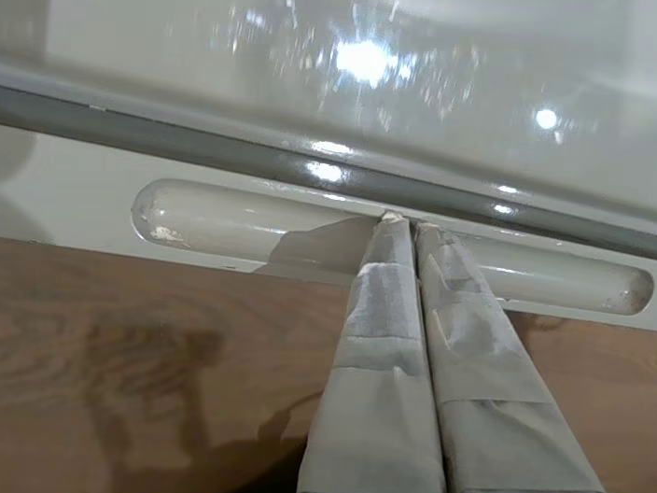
Input: What's the depth to pixel 100,398? I need it in centimetres.
Output: 74.4 centimeters
Input: Work out how far pixel 331,322 is from pixel 100,398. I need it in centimetres.
Output: 30.0 centimeters
Input: distance from camera to pixel 56,456? I need it in centimetres.
Output: 75.0 centimeters
Input: 40 centimeters — is pixel 331,322 closer than that to the camera?
Output: No
Input: Depth reading at pixel 636,429? I need it in centimetres.
Output: 103.8 centimeters
Input: i need the depth for pixel 75,429
I need it in centimetres.
Output: 74.7 centimeters
Input: If I'm looking through this camera, how far away is pixel 134,334? I need it in centimetres.
Output: 73.4 centimeters
